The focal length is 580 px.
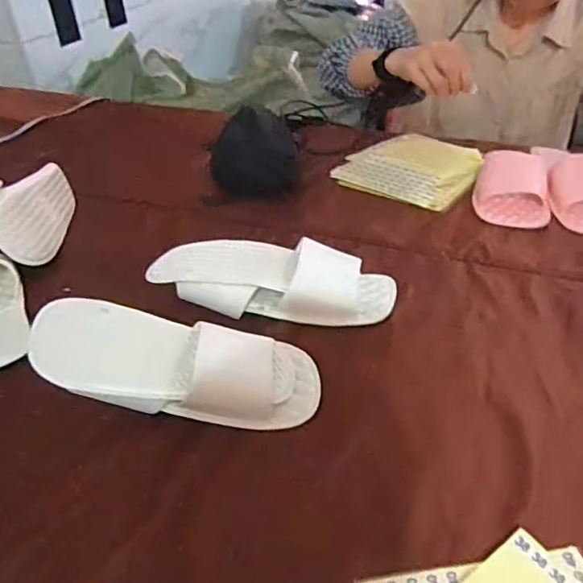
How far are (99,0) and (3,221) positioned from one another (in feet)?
5.41

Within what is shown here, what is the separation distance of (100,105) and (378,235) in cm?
73.6

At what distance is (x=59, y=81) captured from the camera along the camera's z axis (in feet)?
6.34

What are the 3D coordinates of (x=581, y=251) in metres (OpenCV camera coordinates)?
(0.363, -0.050, 0.722)

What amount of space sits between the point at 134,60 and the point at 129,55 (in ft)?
0.08

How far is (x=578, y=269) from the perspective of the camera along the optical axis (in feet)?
2.26

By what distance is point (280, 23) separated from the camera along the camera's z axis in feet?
8.69

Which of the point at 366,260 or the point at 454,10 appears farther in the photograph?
the point at 454,10

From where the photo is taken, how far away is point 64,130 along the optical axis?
1113mm

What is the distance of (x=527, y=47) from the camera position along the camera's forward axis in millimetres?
1056

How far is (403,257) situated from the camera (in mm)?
726

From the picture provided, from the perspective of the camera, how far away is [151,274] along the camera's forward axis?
64.0cm

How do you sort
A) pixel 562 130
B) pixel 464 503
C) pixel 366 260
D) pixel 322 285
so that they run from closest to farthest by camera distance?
pixel 464 503
pixel 322 285
pixel 366 260
pixel 562 130

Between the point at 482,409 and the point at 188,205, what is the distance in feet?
1.83

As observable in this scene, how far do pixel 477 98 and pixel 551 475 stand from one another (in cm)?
85.9

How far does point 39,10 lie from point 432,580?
1967mm

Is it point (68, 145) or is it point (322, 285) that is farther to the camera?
point (68, 145)

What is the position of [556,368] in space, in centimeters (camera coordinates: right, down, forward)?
(25.4, 7.4, 55.2)

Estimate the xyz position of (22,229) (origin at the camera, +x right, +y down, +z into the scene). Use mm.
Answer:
(-331, -76, 709)

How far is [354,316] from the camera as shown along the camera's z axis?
0.62 metres

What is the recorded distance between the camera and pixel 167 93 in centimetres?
175.6

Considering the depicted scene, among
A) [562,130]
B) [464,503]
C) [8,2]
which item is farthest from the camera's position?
[8,2]
